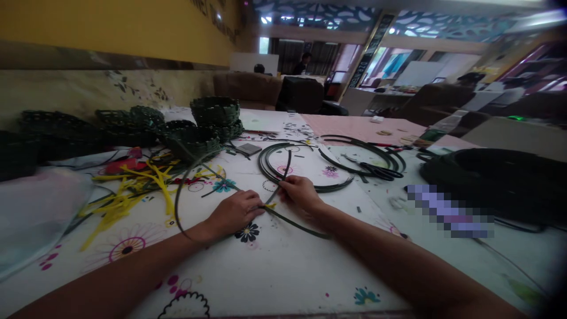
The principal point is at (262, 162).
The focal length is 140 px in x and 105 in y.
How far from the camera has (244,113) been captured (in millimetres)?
933

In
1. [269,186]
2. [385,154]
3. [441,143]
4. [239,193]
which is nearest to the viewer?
[239,193]

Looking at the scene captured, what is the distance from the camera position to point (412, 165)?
544 millimetres

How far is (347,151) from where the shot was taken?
619 millimetres

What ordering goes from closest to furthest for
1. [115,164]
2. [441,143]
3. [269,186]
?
1. [269,186]
2. [115,164]
3. [441,143]

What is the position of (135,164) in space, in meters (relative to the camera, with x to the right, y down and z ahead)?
(-0.412, 0.009, 0.449)

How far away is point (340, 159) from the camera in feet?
1.819

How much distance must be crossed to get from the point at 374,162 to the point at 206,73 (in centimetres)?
201.2

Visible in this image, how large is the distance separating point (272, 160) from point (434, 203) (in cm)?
49.1

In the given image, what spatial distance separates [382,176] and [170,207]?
2.035 feet

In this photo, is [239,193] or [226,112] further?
[226,112]

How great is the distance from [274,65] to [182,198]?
3171 millimetres

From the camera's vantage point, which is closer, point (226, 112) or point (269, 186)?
point (269, 186)

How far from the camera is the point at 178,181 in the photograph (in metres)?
0.396

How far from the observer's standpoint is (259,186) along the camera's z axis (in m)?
0.398

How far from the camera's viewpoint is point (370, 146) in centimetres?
65.3

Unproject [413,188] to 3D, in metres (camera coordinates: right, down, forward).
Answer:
(0.470, 0.108, 0.426)

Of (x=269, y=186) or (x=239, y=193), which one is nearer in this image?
(x=239, y=193)

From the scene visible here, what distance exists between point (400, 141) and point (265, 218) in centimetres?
90.0

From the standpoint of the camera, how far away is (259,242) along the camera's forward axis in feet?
0.882

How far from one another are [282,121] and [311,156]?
1.485ft

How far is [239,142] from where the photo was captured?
0.616 meters

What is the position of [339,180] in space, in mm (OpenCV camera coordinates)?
(240, 75, 428)
